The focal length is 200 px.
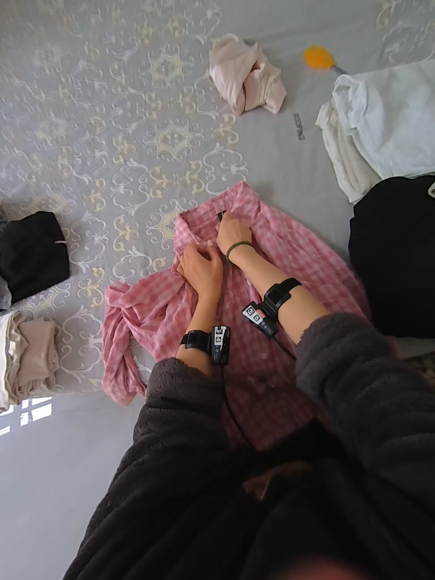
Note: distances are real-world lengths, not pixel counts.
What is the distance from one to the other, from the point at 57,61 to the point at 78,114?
0.207 metres

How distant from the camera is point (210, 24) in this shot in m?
0.612

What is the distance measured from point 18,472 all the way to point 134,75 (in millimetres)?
1934

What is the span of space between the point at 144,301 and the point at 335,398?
371mm

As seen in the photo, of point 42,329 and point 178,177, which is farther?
point 178,177

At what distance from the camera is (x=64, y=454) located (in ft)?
3.664

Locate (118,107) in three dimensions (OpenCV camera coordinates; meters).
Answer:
(-0.307, -0.565, 0.625)

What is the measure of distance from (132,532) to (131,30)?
1176mm

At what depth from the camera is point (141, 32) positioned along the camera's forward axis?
2.102ft

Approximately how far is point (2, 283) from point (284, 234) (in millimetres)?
700

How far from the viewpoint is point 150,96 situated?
24.43 inches

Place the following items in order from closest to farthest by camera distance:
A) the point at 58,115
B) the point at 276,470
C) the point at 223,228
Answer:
the point at 276,470 → the point at 223,228 → the point at 58,115

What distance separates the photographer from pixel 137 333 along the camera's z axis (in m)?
0.442

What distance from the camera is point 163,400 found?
0.316 m

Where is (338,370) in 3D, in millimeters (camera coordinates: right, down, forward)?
(150, 100, 250)

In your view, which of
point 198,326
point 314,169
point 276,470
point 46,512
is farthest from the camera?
point 46,512

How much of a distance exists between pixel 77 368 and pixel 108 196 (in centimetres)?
46.4

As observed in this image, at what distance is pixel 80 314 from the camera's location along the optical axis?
0.507 meters

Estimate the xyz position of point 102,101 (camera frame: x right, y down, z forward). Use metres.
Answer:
(-0.366, -0.600, 0.642)

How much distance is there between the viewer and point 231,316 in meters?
0.450

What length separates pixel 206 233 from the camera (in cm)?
51.1

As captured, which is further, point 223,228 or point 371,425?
point 223,228

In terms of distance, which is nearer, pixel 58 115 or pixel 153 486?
pixel 153 486
